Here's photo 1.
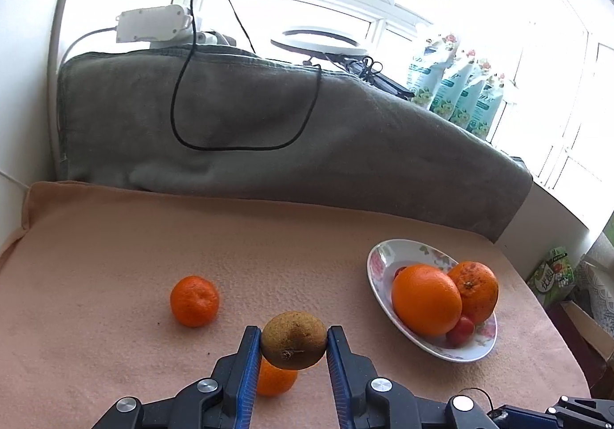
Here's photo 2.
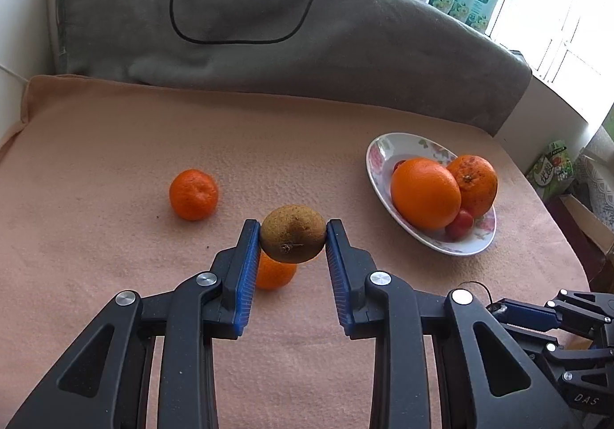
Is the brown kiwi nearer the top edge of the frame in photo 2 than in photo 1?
yes
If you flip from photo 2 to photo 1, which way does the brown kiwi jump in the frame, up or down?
down
